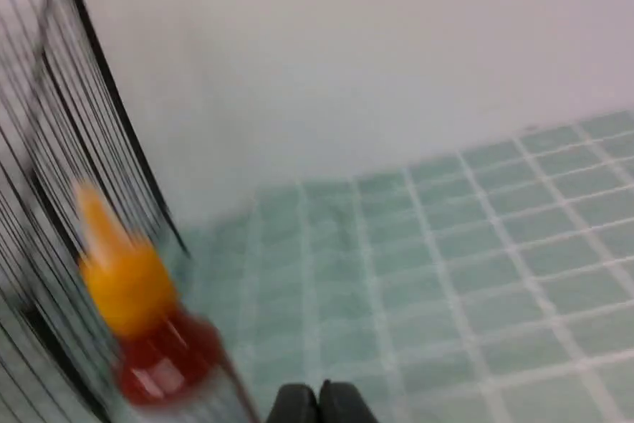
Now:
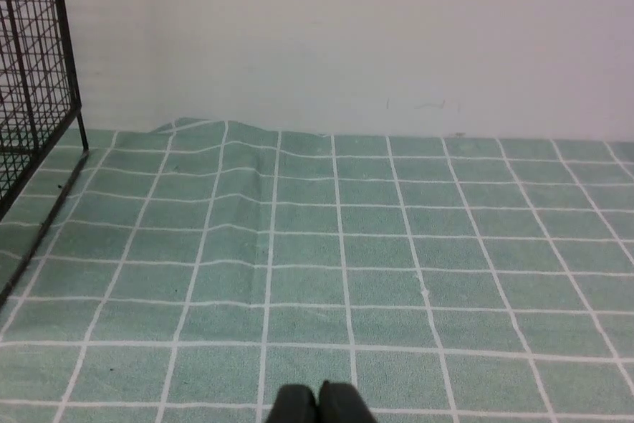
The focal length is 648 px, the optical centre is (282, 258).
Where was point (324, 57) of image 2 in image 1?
[375, 97]
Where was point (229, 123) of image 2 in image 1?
[302, 185]
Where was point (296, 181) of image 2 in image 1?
[381, 223]
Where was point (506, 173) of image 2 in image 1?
[593, 157]
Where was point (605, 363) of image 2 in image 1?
out of view
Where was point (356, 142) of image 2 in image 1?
[430, 167]
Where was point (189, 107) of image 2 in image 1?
[261, 183]
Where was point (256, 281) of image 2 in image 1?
[371, 337]
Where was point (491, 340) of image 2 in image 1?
[631, 338]
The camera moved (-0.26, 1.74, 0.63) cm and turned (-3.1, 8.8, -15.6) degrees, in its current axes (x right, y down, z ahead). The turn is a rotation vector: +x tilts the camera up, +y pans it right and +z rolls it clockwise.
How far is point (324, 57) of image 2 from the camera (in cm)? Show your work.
Match in image 1: (375, 97)
Lens distortion: small
Without the rotation = (375, 97) rotated by (3.1, -8.8, 15.6) degrees = (321, 80)
Shift in y = 80 - 57 = 23 px
Pixels from centre = 80 - 258 = -178 px
Depth = (focal length * move down - pixels from centre * move ahead) / shift = (648 * 1.74 - (-178) * 0.63) / 23 = (1127.52 - (-112.14)) / 23 = 1239.66 / 23 = 53.9 cm
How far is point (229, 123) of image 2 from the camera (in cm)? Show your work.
Match in image 1: (302, 185)
Lens distortion: small
Without the rotation = (302, 185) rotated by (3.1, -8.8, 15.6) degrees = (227, 144)
Shift in y = 144 - 123 = 21 px
Pixels from centre = 144 - 258 = -114 px
Depth = (focal length * move down - pixels from centre * move ahead) / shift = (648 * 1.74 - (-114) * 0.63) / 21 = (1127.52 - (-71.82)) / 21 = 1199.34 / 21 = 57.1 cm
